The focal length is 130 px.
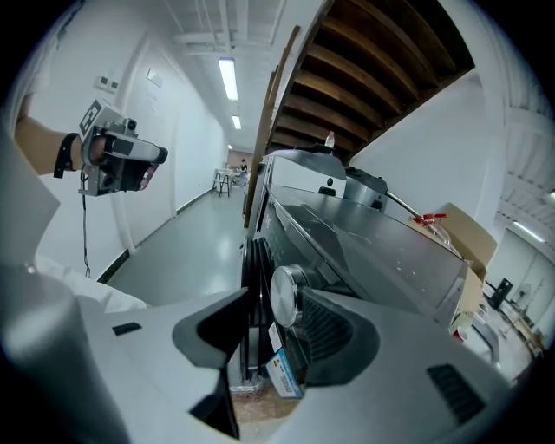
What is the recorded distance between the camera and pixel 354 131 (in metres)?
1.28

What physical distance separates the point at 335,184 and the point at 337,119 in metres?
1.06

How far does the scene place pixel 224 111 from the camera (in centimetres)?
262.4

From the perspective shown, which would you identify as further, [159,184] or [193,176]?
[193,176]

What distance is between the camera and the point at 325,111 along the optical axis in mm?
1121

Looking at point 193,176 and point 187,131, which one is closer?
point 187,131

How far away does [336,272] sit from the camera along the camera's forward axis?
0.10m

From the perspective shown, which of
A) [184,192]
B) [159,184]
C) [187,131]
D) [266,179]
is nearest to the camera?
[266,179]

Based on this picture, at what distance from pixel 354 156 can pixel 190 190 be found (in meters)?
2.97

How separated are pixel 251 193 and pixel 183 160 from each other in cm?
132.2

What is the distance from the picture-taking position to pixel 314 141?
5.236 feet

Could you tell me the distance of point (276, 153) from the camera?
83.9cm

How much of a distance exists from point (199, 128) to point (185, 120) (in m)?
0.61

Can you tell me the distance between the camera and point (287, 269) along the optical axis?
0.390ft

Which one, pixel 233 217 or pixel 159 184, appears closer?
pixel 159 184

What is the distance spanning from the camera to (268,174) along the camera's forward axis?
35.61 inches

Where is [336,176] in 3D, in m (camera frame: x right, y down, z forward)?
(0.384, -0.300, 0.772)

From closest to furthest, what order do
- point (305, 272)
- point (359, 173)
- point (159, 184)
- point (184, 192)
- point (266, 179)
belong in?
point (305, 272)
point (266, 179)
point (359, 173)
point (159, 184)
point (184, 192)

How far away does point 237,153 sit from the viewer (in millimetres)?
3628

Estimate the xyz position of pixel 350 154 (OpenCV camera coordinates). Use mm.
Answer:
(1091, -1013, 1665)

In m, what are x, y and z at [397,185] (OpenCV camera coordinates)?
(1.319, -0.418, 1.109)

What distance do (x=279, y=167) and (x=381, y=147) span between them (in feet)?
4.80

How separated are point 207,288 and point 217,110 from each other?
12.200 ft
